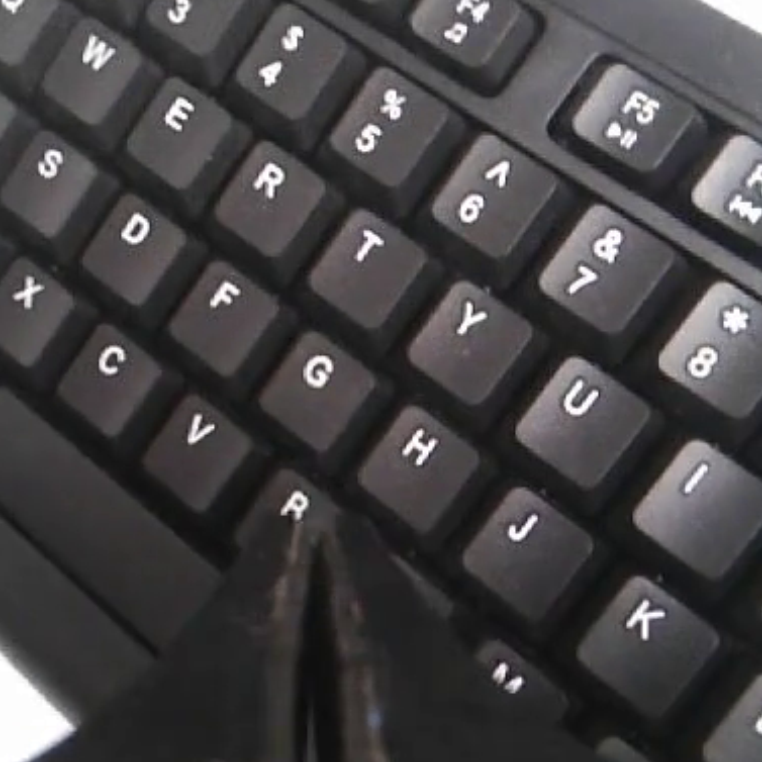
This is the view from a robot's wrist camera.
Prompt: Given the gripper's current pointing direction, how far ahead of the fingertips is the keyboard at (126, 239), in millimeters? Roughly is fine.
Response: Roughly 58 mm ahead of the tips.

Prompt: up/down in my cam frame to face the keyboard
Response: It has to go up to point at the keyboard.

Prompt: In this picture, the keyboard is left of the gripper or right?
Response: From what I can see, left.

